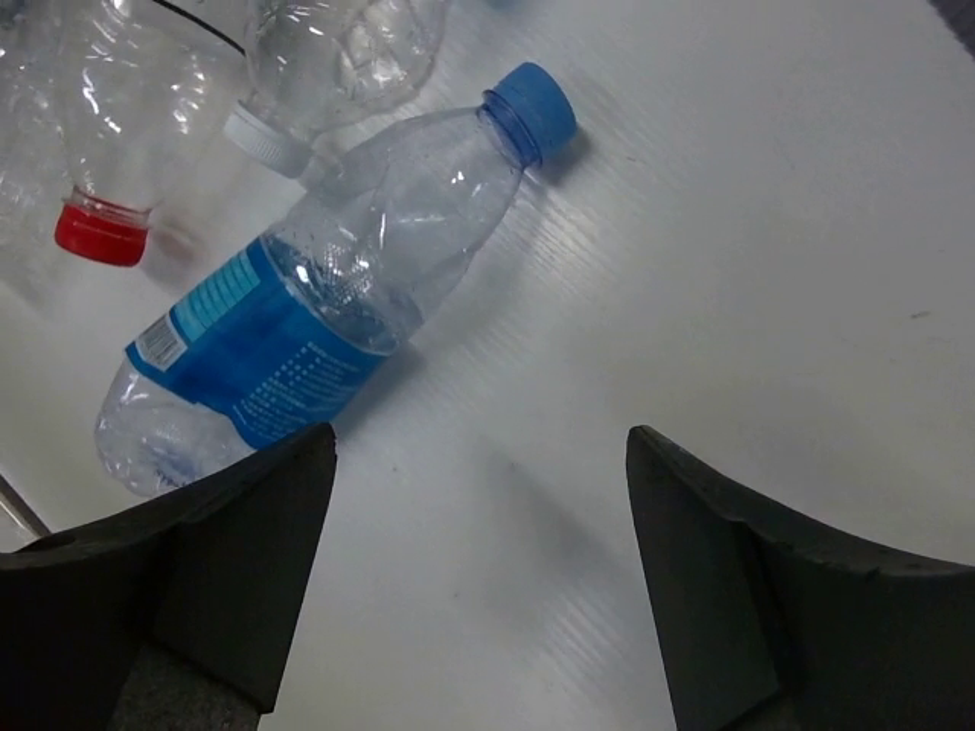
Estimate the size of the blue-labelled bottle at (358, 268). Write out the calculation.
True size ≈ 21.3 cm
Opposite edges: (119, 479), (561, 91)
Apparent size = √((561 - 119)² + (479 - 91)²) = 588 px
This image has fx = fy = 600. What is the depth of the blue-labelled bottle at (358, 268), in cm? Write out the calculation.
Depth = focal length · true size / apparent size = 600 · 21.3 / 588 = 21.7 cm
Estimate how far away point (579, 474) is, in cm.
24.2
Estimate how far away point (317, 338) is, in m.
0.205
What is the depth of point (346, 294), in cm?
20.1
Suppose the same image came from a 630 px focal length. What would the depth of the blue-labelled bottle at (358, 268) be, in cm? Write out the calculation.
Depth = focal length · true size / apparent size = 630 · 21.3 / 588 = 22.8 cm
